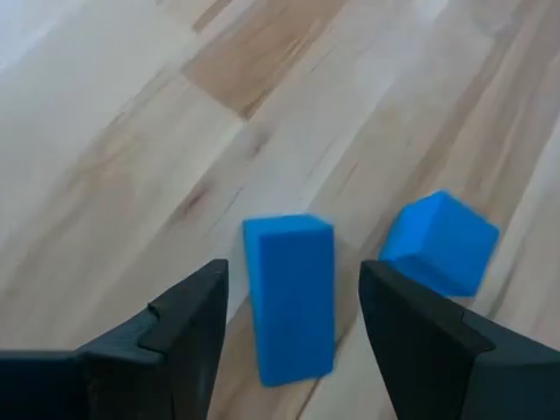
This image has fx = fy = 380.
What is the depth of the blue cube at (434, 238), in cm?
14.8
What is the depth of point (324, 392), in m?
0.150
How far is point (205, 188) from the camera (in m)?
0.160
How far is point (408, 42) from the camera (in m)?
0.202
